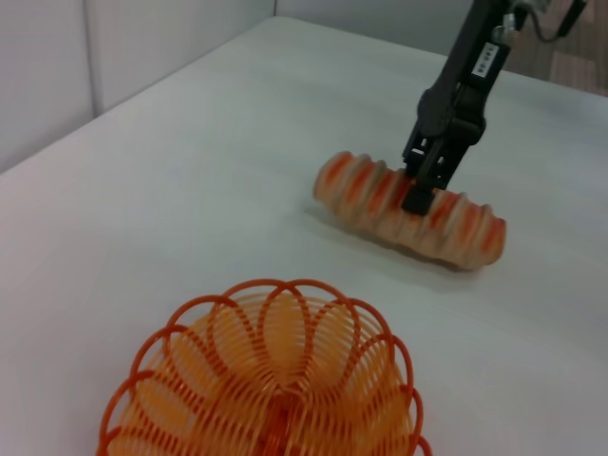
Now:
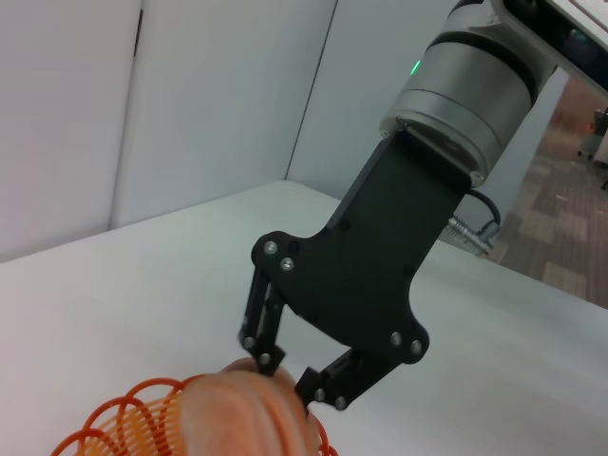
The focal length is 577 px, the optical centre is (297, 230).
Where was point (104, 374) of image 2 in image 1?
[138, 286]
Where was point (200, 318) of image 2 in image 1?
[222, 203]
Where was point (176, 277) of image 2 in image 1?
[185, 160]
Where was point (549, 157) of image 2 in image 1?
out of view
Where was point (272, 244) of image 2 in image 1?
moved
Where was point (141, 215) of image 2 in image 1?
[128, 91]
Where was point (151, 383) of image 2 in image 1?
[194, 302]
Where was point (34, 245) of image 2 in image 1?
[22, 150]
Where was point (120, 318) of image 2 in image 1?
[137, 219]
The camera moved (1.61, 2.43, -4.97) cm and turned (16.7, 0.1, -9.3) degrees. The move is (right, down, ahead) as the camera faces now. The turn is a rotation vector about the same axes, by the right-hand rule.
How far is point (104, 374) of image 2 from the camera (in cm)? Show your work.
In image 1: (138, 286)
Lens distortion: small
Corrected for the turn = (138, 286) rotated by (-16.7, -0.1, 9.3) degrees = (104, 436)
Disparity in y = 436 - 374 = 62 px
Pixels from centre = 436 - 230 = 206 px
Depth = (focal length * move down - pixels from centre * move ahead) / disparity = (577 * 2.43 - 206 * (-4.97)) / 62 = (1402.11 - (-1023.82)) / 62 = 2425.93 / 62 = 39.1 cm
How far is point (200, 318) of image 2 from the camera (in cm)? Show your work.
In image 1: (222, 203)
Lens distortion: small
Corrected for the turn = (222, 203) rotated by (-16.7, -0.1, 9.3) degrees = (211, 361)
Disparity in y = 361 - 318 = 43 px
Pixels from centre = 361 - 230 = 131 px
Depth = (focal length * move down - pixels from centre * move ahead) / disparity = (577 * 2.43 - 131 * (-4.97)) / 43 = (1402.11 - (-651.07)) / 43 = 2053.18 / 43 = 47.7 cm
